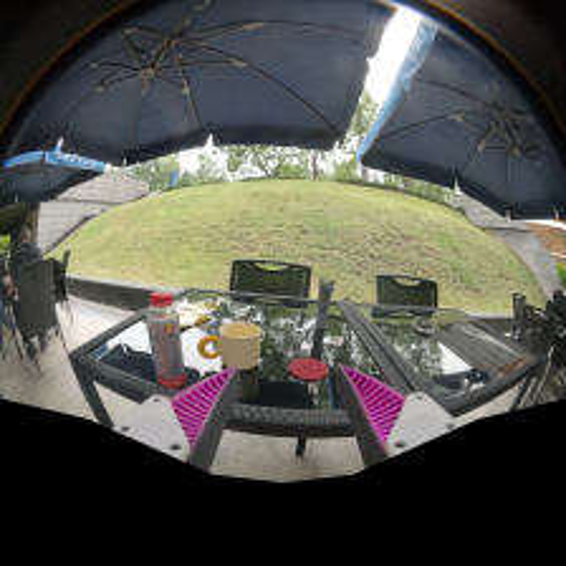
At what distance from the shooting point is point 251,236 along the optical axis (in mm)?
3964

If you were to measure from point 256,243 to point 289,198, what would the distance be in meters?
1.57

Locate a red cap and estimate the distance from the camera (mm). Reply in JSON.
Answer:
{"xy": [160, 299], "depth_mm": 310}

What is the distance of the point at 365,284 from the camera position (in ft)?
11.11

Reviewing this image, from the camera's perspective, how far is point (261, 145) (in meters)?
1.75

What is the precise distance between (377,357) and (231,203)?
4.69 metres

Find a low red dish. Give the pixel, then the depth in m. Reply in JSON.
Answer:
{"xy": [307, 372], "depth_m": 0.449}

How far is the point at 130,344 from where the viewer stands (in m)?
0.45

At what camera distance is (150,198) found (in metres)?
4.86

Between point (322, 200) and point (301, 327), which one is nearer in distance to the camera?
point (301, 327)

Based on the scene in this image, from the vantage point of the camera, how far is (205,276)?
337.6cm

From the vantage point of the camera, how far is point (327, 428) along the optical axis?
28.4cm

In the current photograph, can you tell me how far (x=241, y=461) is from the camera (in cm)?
84.9

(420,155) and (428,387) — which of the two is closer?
(428,387)

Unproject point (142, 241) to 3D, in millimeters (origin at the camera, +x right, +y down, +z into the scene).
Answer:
(-2953, -867, 3906)

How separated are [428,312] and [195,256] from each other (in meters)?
3.57

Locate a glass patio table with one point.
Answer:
[253, 400]

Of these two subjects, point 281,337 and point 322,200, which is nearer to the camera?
point 281,337

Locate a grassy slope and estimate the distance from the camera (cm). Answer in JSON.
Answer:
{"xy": [304, 233], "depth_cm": 403.0}

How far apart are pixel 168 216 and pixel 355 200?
4.31m

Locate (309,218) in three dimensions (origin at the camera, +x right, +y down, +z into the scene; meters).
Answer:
(0.525, -1.285, 4.301)

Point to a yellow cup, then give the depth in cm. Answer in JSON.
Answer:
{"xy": [241, 344], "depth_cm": 42.3}
